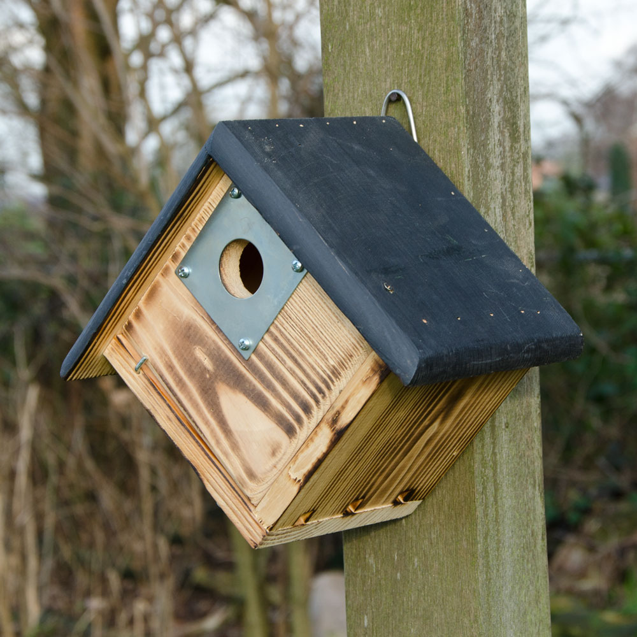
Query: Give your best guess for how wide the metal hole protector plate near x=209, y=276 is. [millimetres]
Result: 64 mm
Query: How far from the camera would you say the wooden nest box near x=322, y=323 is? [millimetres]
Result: 579 mm
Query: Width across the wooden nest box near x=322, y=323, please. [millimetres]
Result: 260 mm
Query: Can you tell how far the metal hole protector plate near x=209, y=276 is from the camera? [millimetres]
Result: 632 mm
